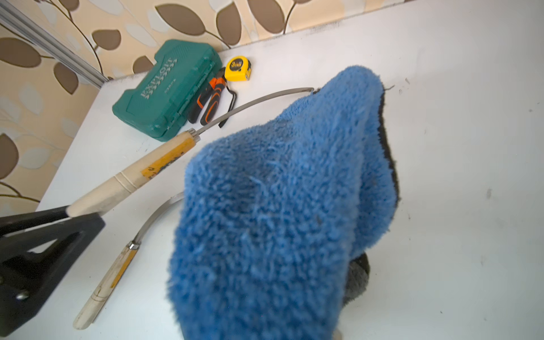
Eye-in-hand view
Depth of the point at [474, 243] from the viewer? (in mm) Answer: Roughly 224 mm from the viewpoint.
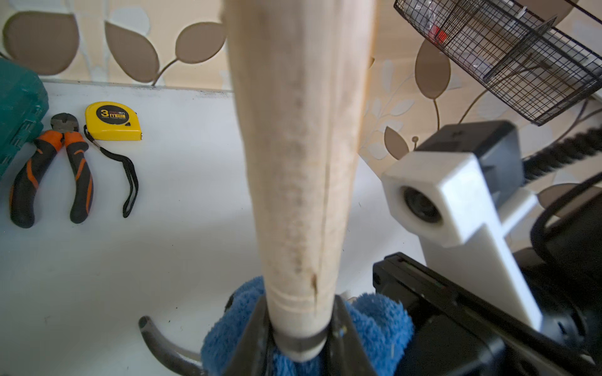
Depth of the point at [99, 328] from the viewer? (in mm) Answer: Roughly 195 mm from the viewpoint.
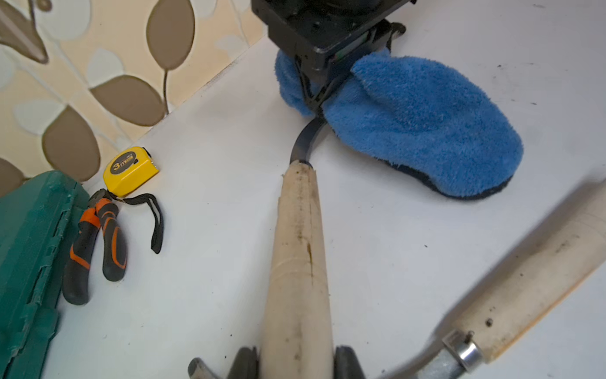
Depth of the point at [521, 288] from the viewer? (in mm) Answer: Roughly 138 mm from the viewpoint.
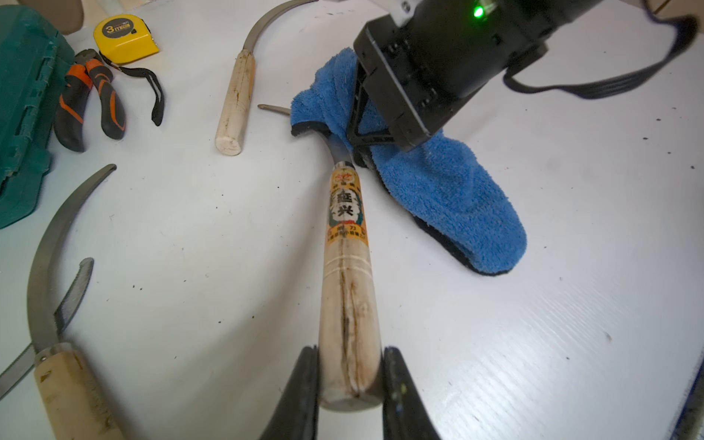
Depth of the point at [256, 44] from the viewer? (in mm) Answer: Roughly 323 mm from the viewpoint.
